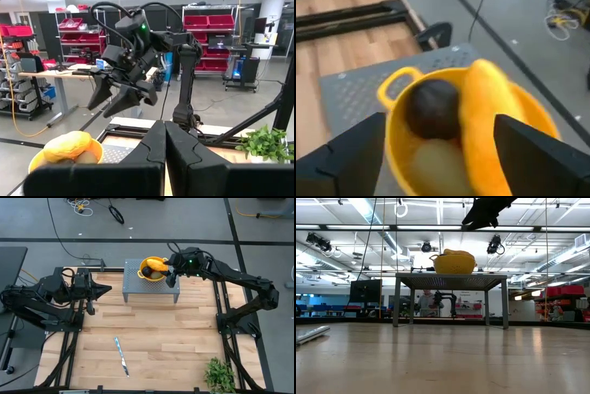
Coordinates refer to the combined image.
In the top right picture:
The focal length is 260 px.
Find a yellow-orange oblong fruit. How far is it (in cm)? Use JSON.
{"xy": [483, 121], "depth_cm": 18.5}
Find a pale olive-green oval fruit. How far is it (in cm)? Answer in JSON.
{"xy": [443, 165], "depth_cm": 20.8}
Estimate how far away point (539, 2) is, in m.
2.469
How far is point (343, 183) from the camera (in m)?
0.062
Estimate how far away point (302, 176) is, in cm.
5.7
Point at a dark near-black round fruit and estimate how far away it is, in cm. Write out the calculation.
Location: (433, 110)
Edges: (433, 78), (433, 137)
Size in pixels = 137 - 78 = 59 px
Actual size ≈ 5.4 cm
Depth = focal length * actual size / size in pixels = 260 * 5.4 / 59 = 23.8 cm
